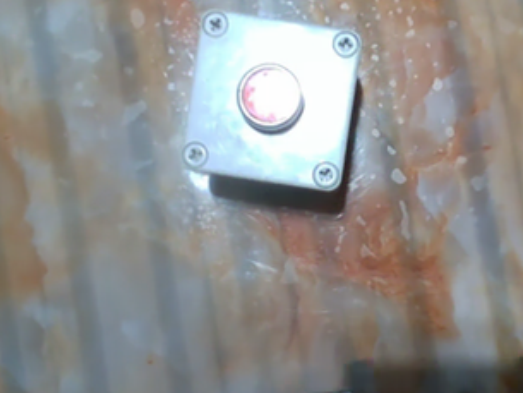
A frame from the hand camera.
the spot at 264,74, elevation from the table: 0.09 metres
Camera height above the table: 0.43 metres
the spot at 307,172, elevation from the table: 0.09 metres
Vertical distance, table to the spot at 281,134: 0.09 metres
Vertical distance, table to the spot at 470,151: 0.00 metres
